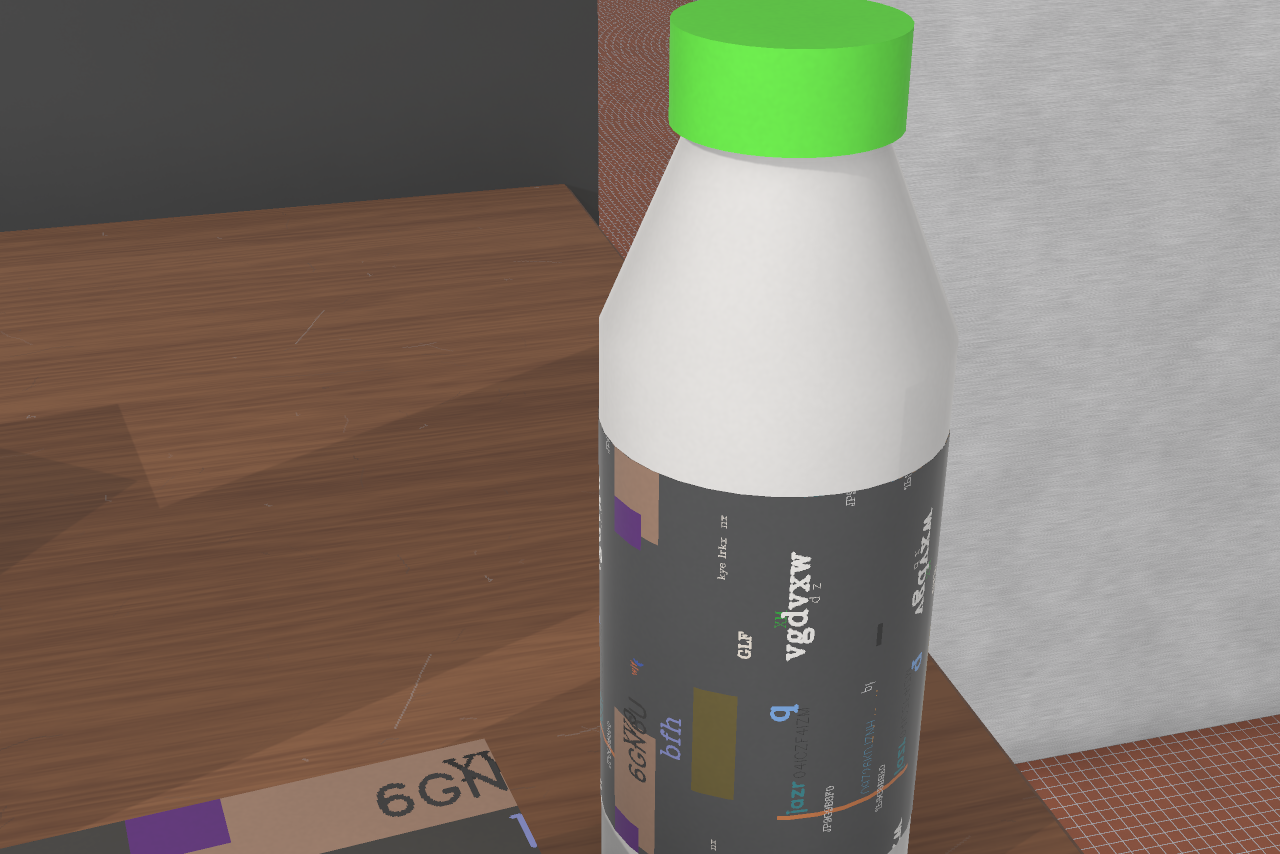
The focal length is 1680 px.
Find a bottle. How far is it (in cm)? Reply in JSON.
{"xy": [772, 448], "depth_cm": 20.6}
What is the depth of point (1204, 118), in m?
1.236
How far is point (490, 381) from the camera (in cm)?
42.5
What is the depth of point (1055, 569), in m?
1.388
